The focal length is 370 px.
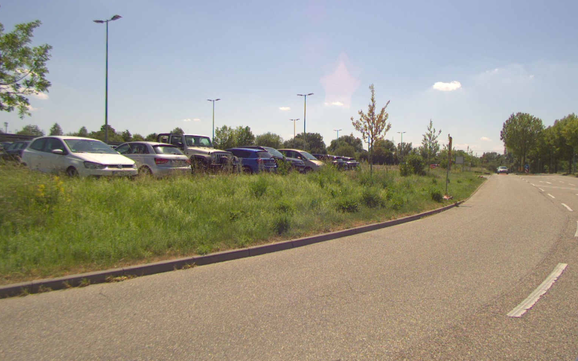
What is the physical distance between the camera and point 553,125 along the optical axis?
60562mm

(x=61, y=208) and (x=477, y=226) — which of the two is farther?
(x=477, y=226)

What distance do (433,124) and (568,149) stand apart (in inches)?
1875

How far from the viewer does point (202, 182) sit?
10.8 metres

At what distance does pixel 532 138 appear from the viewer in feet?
215

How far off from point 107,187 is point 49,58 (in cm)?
283

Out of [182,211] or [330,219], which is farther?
[330,219]

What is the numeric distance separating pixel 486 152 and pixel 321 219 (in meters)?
39.6

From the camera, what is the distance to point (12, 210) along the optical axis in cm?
603

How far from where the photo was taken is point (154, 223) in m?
6.70

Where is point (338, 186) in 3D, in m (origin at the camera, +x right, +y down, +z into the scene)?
(1.77, 0.20, 13.11)

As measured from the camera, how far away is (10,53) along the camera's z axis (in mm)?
6569

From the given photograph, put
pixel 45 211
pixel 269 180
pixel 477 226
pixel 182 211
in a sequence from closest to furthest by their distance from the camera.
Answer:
pixel 45 211, pixel 182 211, pixel 477 226, pixel 269 180

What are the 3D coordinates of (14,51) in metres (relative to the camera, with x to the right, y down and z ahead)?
(-4.81, -2.19, 6.56)

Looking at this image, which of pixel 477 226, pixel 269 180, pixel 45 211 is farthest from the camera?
pixel 269 180

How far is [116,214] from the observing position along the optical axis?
23.3 ft

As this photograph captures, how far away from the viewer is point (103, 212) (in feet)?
22.6

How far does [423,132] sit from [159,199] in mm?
26462

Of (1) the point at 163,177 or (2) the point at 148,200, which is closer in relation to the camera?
(2) the point at 148,200

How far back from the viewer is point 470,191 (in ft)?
62.9

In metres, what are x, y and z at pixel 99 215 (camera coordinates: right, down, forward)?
(-3.32, 0.59, 6.62)

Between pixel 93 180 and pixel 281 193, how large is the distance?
15.4ft

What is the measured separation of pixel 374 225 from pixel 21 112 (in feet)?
25.9
